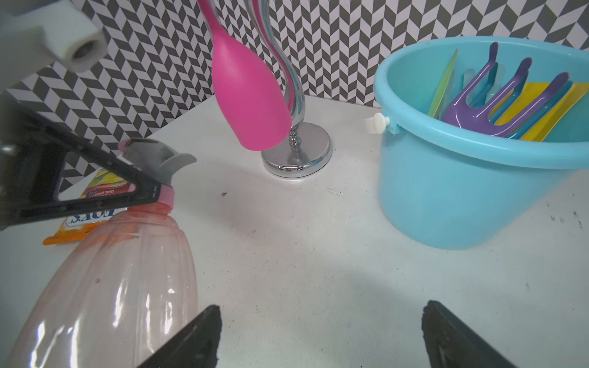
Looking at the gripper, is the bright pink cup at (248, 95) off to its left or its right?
left
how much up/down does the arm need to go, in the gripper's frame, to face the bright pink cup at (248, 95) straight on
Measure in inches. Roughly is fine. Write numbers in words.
up: three inches
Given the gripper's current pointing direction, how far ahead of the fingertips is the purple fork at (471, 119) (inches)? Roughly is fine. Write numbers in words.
eight inches
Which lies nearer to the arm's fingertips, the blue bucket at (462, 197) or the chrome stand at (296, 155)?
the blue bucket
